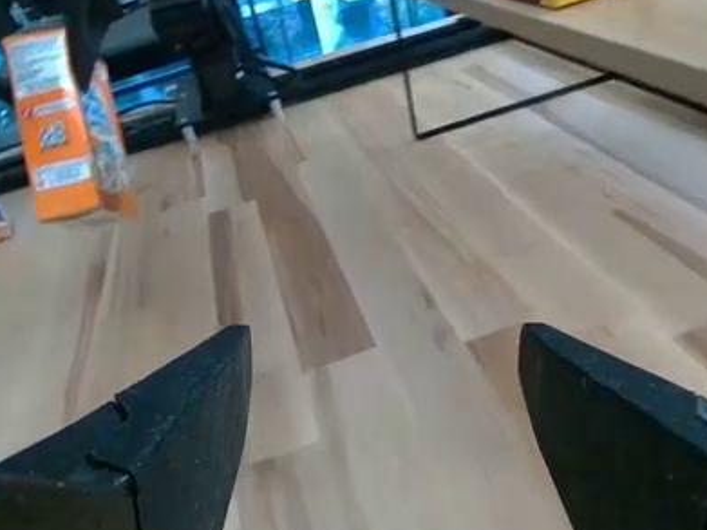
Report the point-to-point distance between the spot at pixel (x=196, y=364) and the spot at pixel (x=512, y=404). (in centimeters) 22.4cm.
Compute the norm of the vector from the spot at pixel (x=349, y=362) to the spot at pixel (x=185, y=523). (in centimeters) 25.5cm.
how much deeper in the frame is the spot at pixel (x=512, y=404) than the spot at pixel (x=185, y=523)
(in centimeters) 20.8cm.
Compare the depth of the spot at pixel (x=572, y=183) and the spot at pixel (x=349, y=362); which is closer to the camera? The spot at pixel (x=349, y=362).
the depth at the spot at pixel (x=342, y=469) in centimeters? 27.1cm.
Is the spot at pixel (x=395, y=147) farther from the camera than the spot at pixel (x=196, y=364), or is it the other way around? The spot at pixel (x=395, y=147).
